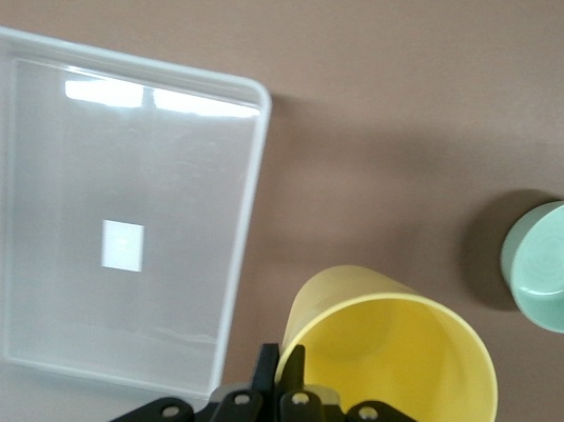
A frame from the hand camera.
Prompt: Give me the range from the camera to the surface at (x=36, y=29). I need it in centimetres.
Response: about 35.4 centimetres

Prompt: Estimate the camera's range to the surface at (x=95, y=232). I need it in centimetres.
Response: about 38.5 centimetres

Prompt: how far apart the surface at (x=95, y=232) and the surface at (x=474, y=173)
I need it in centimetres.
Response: about 34.9 centimetres

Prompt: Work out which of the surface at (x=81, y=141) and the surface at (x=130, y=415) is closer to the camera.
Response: the surface at (x=130, y=415)

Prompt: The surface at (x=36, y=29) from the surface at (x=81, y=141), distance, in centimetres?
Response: about 9.4 centimetres

